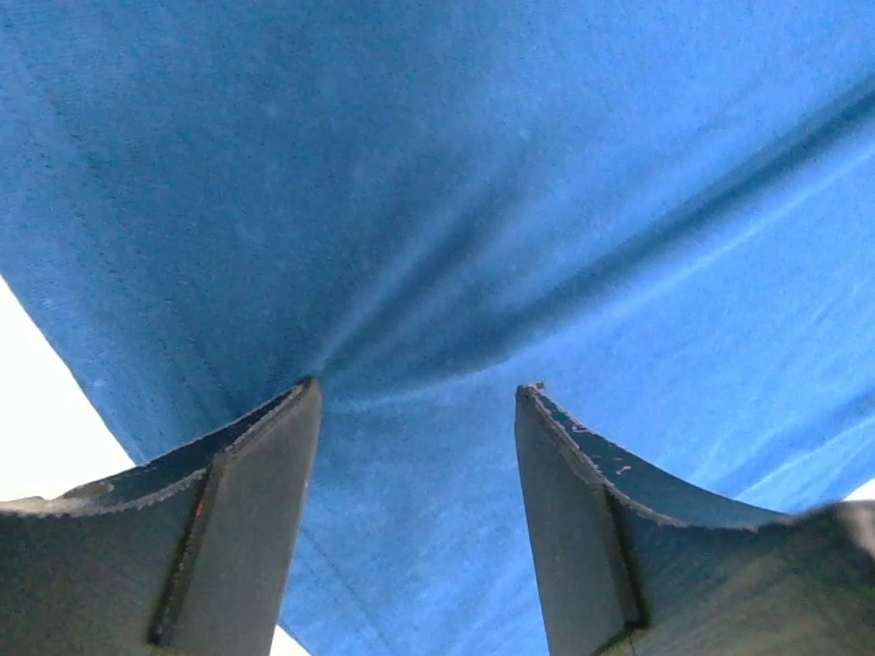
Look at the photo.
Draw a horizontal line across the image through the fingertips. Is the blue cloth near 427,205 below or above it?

The blue cloth near 427,205 appears above the fingertips in the image.

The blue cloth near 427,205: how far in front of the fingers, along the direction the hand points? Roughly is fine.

3 cm from the fingertips.

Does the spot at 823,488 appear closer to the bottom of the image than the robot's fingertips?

Yes.

